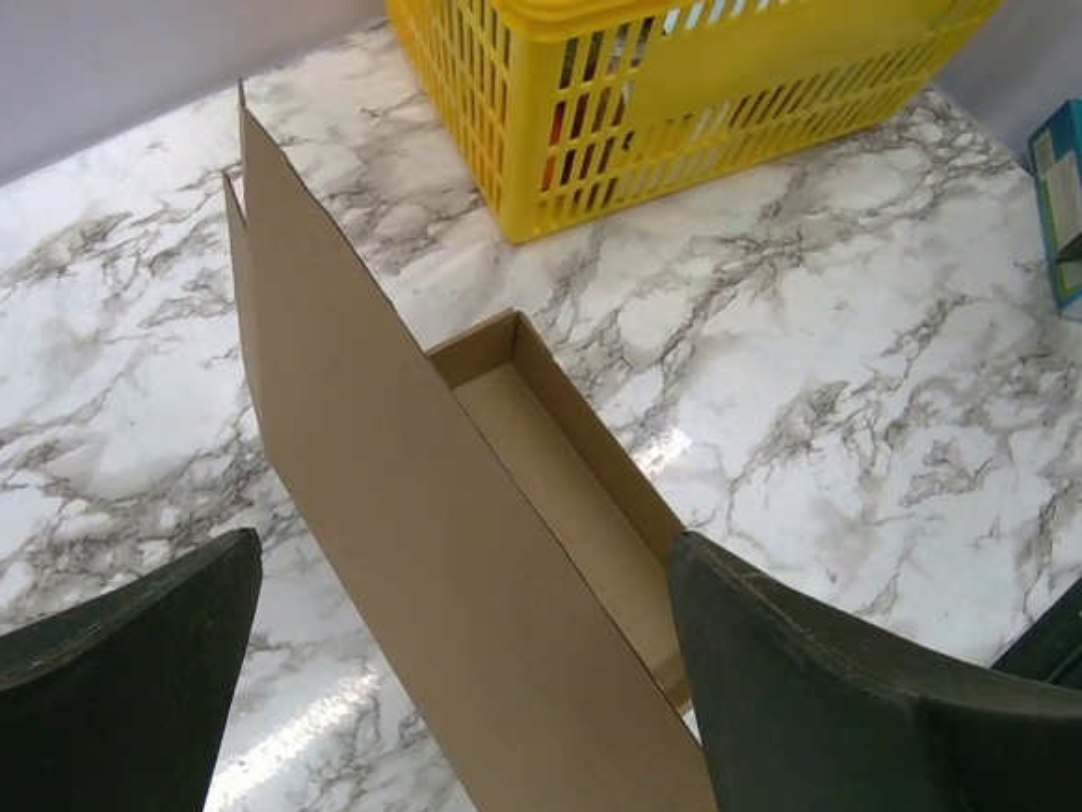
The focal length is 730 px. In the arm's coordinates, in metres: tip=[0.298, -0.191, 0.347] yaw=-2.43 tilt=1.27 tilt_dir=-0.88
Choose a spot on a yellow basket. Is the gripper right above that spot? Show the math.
Yellow basket: pixel (584, 110)
Going straight down, the gripper lands at: (443, 688)
Error right in the picture ≈ 0.075 m
Error up in the picture ≈ 0.320 m
Picture right, in the arm's axes = (cos(yaw), sin(yaw)) = (cos(-2.43), sin(-2.43)) = (-0.757, -0.653)
Picture up, in the arm's axes = (-sin(yaw), cos(yaw)) = (0.653, -0.757)
Move = error right × picture right + error up × picture up = 0.075 × (-0.757, -0.653) + 0.320 × (0.653, -0.757) = (0.152, -0.291) m
Goal = tip + move = (0.298, -0.191) + (0.152, -0.291) = (0.450, -0.482) m
Distance to move = √(0.152² + (-0.291)²) = 0.328 m
Lined up (within 0.02 m)? 0.328 ≥ 0.02, so no
